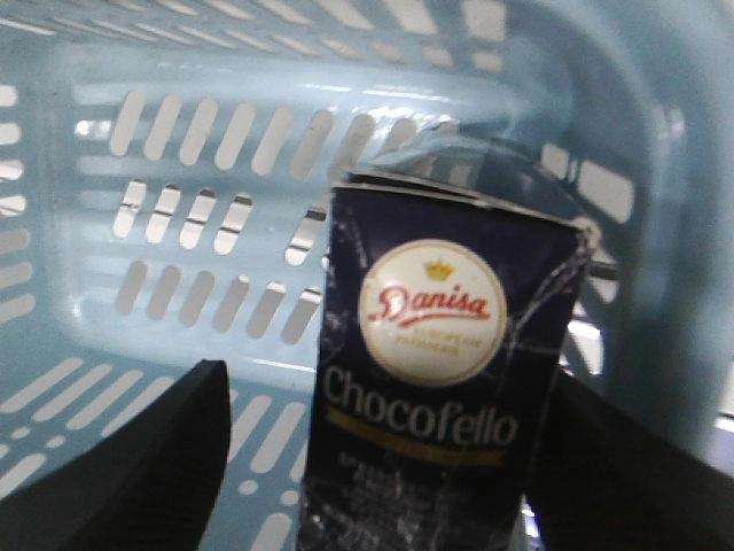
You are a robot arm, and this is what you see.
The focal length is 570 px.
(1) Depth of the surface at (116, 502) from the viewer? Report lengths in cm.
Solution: Looks like 6.7 centimetres.
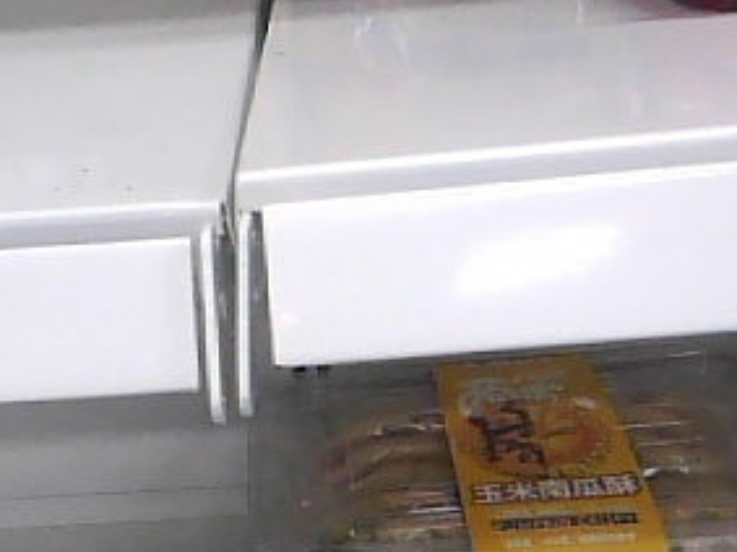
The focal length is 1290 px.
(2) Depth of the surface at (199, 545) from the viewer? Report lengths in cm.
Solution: Looks like 64.7 centimetres.
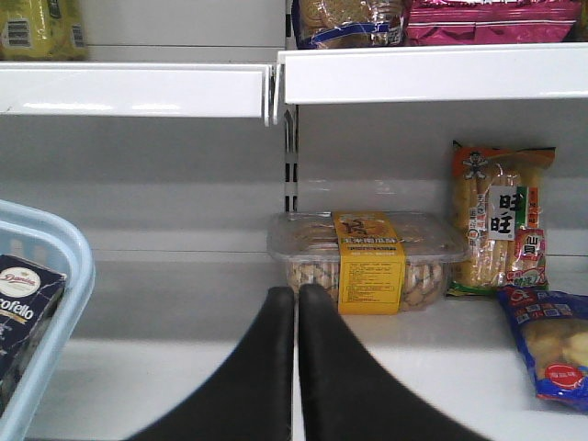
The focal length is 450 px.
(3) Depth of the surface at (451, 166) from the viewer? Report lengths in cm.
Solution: Looks like 64.5 centimetres.
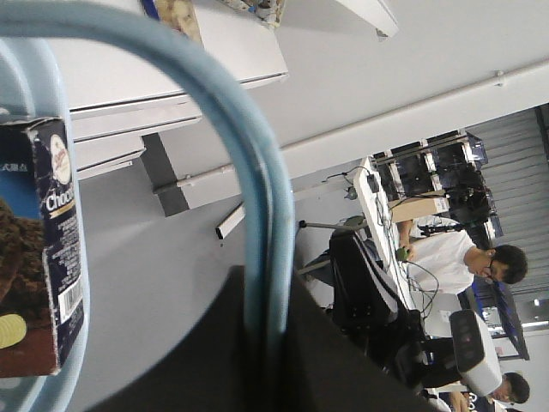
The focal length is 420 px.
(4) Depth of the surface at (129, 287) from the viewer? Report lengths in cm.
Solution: Looks like 143.9 centimetres.
